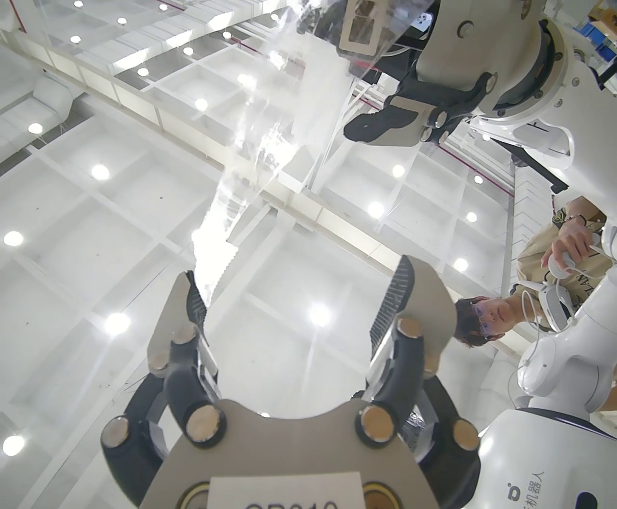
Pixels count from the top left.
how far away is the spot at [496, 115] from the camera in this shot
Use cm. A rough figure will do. Roughly 18cm from the viewpoint.
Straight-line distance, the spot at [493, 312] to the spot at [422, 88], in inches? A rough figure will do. approx 36in
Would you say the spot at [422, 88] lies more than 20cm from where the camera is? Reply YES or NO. NO
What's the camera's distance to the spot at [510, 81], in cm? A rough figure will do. The depth is 13cm.
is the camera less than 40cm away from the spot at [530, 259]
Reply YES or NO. NO
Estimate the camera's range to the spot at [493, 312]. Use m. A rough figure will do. About 0.77m.
